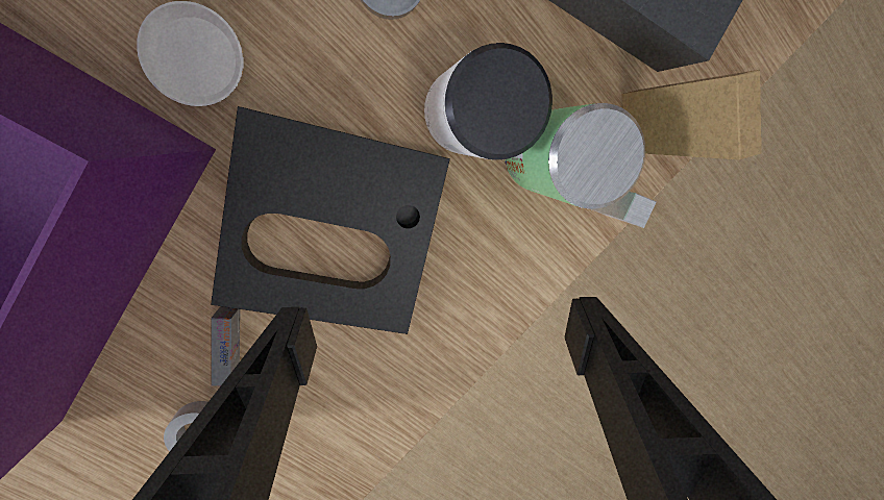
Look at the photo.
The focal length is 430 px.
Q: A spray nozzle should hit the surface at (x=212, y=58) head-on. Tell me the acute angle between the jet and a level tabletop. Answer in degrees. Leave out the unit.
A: 90
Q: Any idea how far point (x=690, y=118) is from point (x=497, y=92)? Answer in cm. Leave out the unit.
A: 16
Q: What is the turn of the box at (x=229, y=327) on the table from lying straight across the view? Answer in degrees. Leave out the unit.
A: 83
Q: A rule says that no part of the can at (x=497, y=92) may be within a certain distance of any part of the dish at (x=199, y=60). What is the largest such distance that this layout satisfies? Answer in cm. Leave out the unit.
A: 15
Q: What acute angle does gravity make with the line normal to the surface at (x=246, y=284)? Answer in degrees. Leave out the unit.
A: 0
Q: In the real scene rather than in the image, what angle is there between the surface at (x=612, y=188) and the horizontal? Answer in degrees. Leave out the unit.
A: 0
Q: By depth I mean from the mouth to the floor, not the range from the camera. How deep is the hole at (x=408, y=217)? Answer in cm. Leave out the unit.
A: 2
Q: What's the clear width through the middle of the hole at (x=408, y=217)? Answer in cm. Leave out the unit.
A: 2
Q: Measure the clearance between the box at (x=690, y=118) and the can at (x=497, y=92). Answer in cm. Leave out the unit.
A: 11
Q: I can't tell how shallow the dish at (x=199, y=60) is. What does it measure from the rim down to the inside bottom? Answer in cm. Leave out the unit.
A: 1
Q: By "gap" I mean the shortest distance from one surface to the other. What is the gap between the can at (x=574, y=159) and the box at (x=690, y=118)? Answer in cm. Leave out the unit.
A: 5
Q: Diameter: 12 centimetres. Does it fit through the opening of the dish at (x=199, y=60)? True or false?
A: False
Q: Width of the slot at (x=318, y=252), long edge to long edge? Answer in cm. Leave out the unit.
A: 5
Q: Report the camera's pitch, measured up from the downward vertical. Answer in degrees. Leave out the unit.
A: 18
